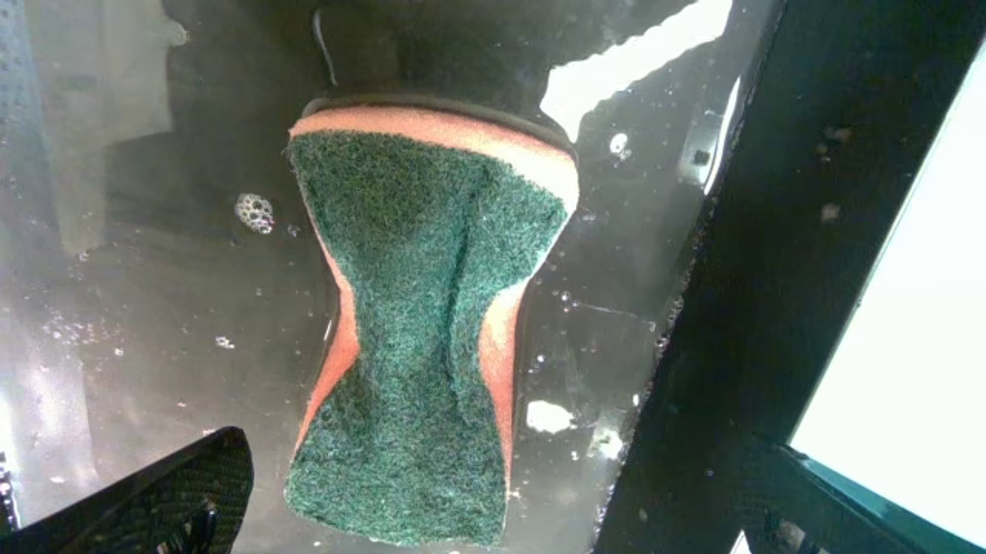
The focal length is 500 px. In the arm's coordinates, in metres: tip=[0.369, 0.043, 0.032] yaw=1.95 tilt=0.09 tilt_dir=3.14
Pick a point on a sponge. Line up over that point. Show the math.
Sponge: pixel (439, 193)
Where the gripper would land: (489, 419)
Error right in the picture ≈ -0.009 m
Error up in the picture ≈ 0.049 m
Picture right, in the arm's axes = (cos(yaw), sin(yaw)) = (cos(1.95), sin(1.95)) = (-0.370, 0.929)
Picture up, in the arm's axes = (-sin(yaw), cos(yaw)) = (-0.929, -0.370)
Move = error right * picture right + error up * picture up = -0.009 * (-0.370, 0.929) + 0.049 * (-0.929, -0.370) = (-0.042, -0.026) m
Goal = tip + move = (0.369, 0.043) + (-0.042, -0.026) = (0.327, 0.017) m
Distance to move = sqrt((-0.042)^2 + (-0.026)^2) = 0.049 m
Already lined up (within 0.02 m)? 0.049 >= 0.02, so no
